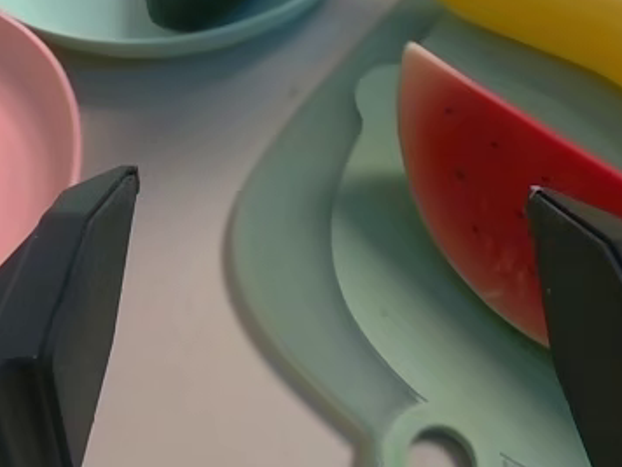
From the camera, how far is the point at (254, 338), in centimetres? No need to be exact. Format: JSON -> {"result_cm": 22}
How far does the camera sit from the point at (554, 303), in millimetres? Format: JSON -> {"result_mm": 117}
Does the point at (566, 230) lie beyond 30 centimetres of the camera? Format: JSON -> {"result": false}
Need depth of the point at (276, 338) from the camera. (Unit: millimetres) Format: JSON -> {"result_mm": 222}
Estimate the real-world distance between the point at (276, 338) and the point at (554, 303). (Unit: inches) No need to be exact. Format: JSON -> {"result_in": 5}
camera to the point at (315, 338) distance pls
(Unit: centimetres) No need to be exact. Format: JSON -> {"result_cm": 22}
